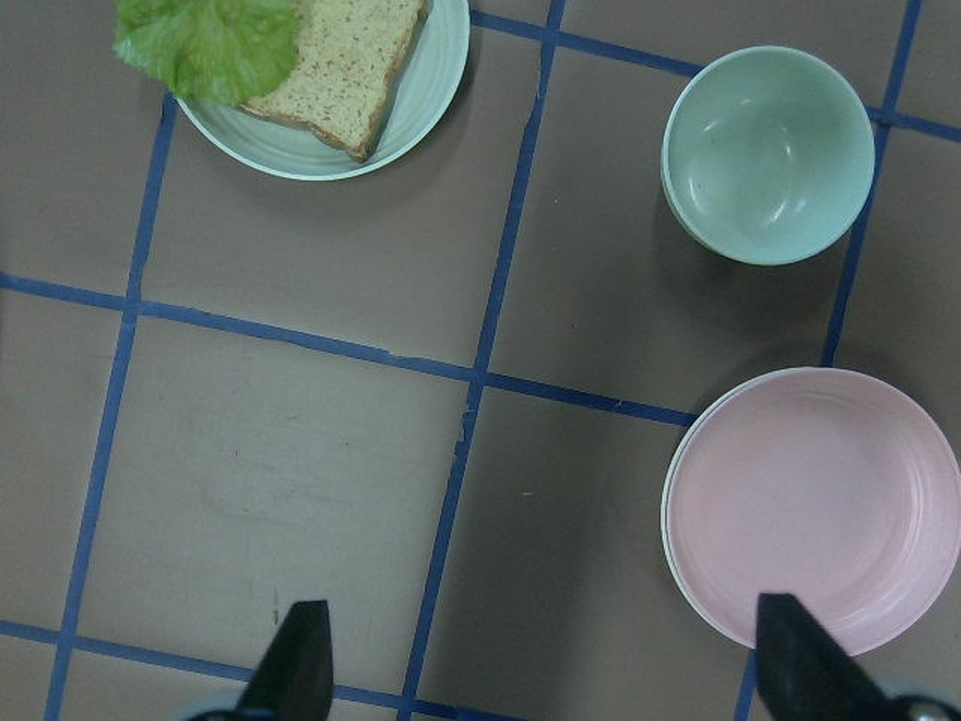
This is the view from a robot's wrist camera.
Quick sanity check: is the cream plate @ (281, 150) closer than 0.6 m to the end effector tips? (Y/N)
Y

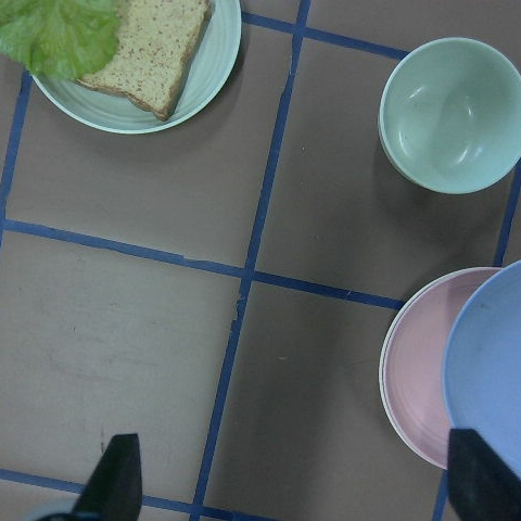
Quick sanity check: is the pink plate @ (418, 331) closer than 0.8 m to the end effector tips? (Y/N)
Y

